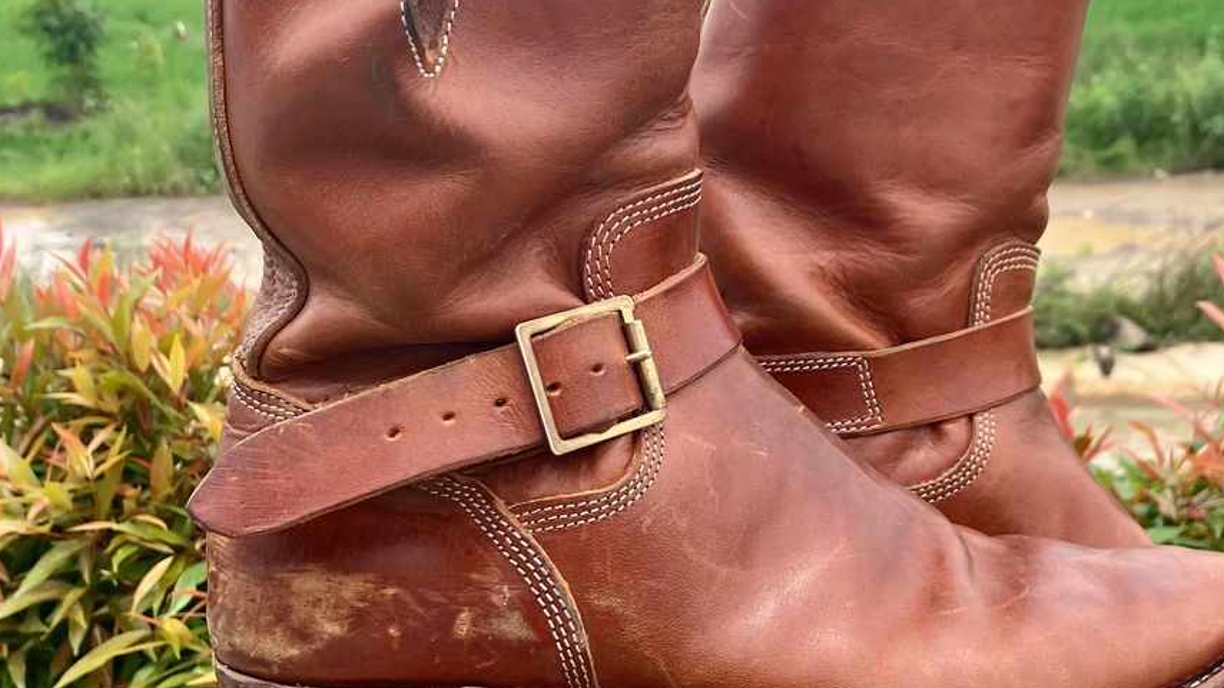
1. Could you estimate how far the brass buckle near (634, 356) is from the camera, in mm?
663 mm.
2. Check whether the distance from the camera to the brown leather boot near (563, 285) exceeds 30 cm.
Yes.
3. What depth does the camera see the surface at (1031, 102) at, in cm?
79.1 cm.
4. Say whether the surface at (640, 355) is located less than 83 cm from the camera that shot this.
Yes.
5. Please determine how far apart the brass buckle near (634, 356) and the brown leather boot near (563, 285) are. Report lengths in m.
0.028 m.
